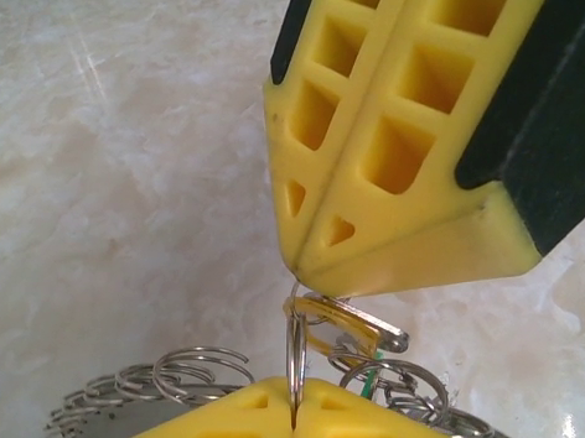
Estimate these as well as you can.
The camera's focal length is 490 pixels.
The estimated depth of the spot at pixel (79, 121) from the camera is 41.1 cm.
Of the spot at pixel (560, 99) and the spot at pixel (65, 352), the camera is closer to the spot at pixel (560, 99).
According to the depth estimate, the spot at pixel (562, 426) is 23.0 cm from the camera.
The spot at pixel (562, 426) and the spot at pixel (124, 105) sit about 38.9 cm from each other.
